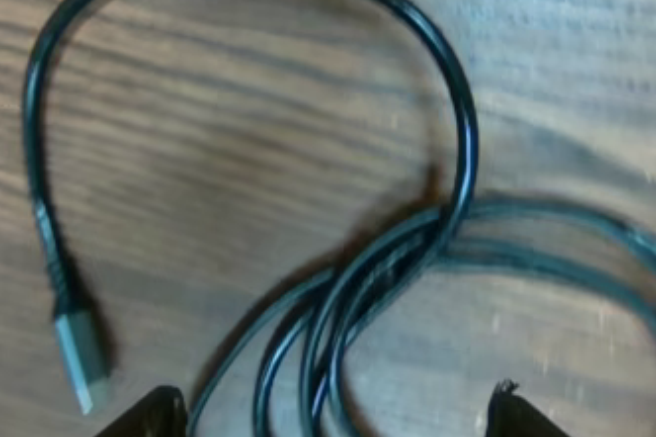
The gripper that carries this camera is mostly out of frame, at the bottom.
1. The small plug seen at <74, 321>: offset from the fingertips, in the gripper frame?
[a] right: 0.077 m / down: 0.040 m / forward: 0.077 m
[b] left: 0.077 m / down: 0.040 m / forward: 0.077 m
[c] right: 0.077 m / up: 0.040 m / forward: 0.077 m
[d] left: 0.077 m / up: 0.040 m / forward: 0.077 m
[b]
